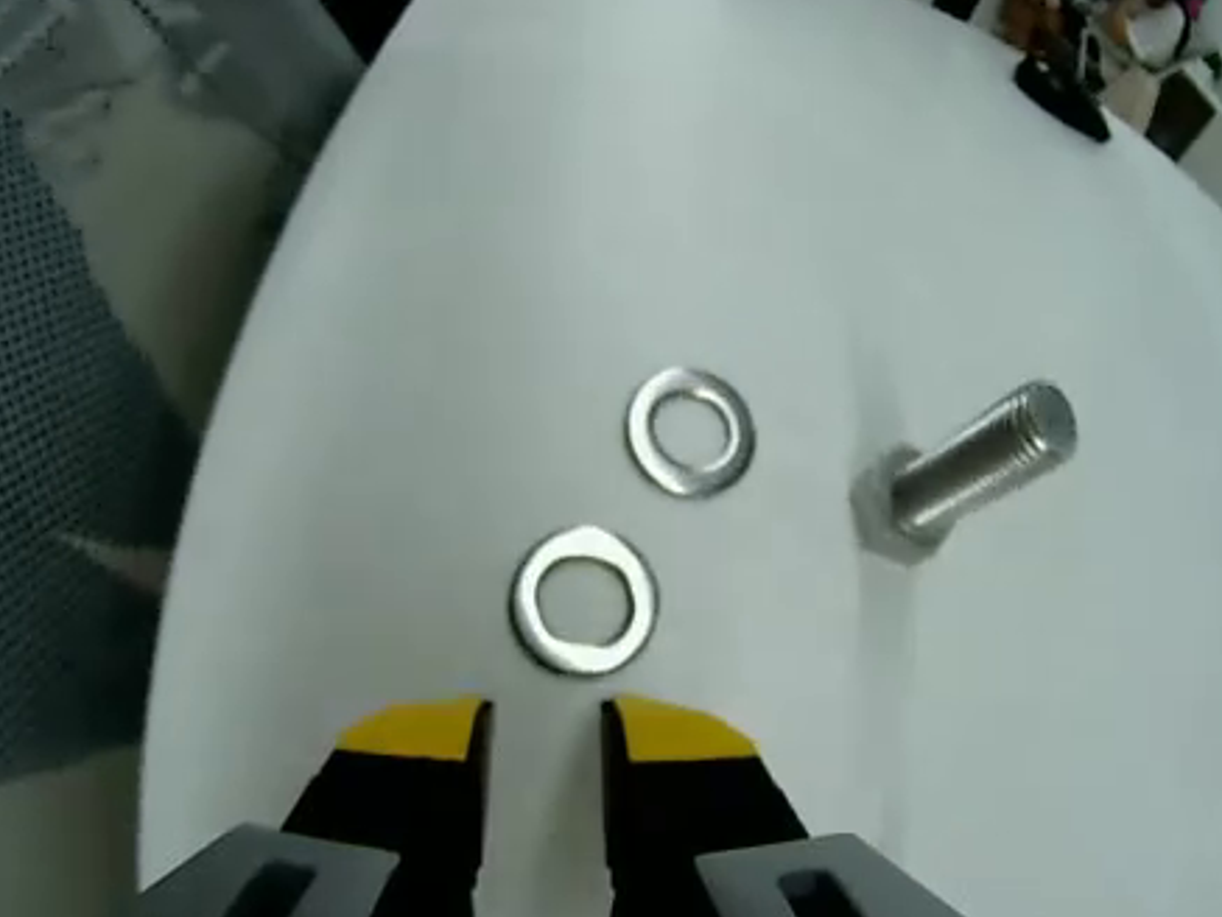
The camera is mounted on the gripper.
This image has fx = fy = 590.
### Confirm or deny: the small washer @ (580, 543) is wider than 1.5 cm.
Yep.

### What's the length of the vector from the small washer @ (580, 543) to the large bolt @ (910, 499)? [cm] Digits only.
8.5

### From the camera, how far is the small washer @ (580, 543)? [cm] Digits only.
14.0

